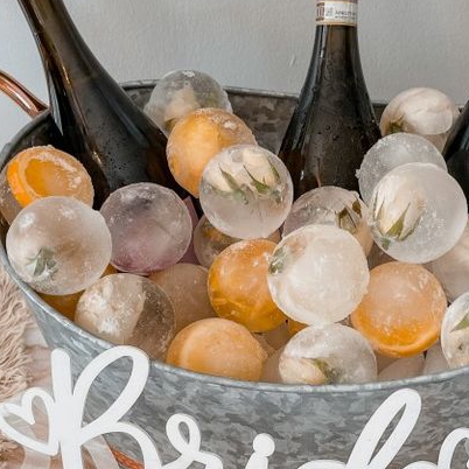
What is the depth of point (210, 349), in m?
0.427
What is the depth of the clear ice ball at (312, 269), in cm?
40.0
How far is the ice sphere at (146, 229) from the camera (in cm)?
46.6
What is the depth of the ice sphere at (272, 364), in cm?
45.3
